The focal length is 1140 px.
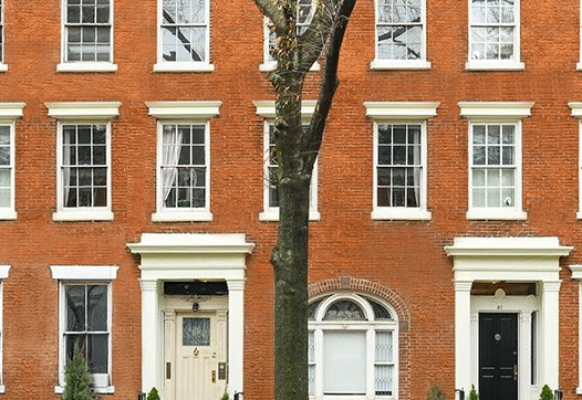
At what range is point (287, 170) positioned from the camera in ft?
52.5

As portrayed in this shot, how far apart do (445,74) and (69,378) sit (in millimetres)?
9273

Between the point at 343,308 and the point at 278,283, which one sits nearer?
the point at 278,283

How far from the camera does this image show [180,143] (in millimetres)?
22806

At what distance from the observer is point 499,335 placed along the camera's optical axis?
22.9 m

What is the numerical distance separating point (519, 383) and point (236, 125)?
25.0 ft

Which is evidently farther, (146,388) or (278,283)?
(146,388)

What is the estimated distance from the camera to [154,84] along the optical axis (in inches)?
893

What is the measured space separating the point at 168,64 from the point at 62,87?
2.15 meters

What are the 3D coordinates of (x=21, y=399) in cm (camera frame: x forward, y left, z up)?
(2252, 525, -389)

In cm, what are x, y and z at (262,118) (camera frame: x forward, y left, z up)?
(2266, 56, 161)

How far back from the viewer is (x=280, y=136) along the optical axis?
52.2ft

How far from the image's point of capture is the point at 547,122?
2259 centimetres

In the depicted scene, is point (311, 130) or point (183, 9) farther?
point (183, 9)

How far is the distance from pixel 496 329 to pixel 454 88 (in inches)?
193

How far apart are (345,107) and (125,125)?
14.4 ft

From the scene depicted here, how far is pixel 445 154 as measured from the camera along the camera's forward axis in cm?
2263

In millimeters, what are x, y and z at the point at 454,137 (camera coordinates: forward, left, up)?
(22620, -3236, 1240)

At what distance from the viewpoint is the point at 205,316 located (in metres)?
23.0

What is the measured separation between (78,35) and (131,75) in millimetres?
1398

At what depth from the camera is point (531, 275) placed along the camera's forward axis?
73.2 feet
